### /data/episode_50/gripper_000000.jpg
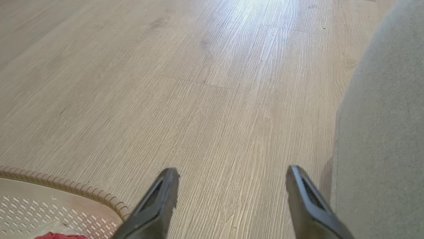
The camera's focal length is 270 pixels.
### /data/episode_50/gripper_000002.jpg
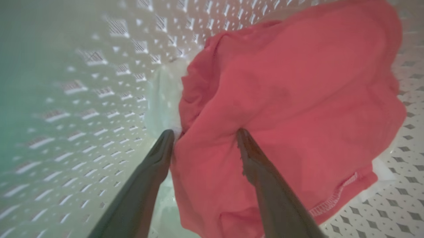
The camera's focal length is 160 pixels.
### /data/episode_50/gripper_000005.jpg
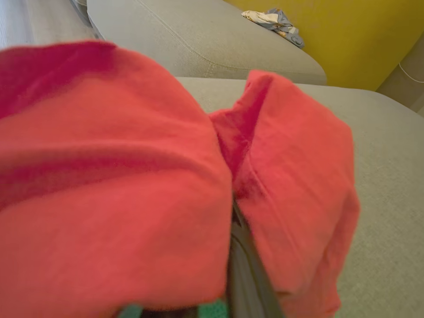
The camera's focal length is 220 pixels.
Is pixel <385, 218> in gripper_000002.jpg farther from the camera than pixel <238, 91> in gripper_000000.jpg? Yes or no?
no

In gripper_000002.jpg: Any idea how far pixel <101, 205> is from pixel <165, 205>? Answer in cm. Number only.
6

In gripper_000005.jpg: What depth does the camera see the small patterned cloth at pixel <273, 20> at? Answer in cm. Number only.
76

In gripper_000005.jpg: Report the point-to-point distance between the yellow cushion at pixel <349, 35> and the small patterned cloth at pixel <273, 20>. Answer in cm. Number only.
25

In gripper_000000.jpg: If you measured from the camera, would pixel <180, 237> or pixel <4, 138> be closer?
pixel <180, 237>

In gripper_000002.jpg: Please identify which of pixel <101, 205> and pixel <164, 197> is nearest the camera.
pixel <101, 205>

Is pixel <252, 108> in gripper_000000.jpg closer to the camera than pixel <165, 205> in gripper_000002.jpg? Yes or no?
no

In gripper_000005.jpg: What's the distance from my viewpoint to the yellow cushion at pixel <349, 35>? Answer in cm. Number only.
70

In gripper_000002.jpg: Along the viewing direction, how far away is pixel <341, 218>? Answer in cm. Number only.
15

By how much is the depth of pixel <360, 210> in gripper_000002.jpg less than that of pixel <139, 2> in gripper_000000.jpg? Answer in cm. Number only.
75

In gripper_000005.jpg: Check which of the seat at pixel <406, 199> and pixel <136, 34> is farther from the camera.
pixel <136, 34>

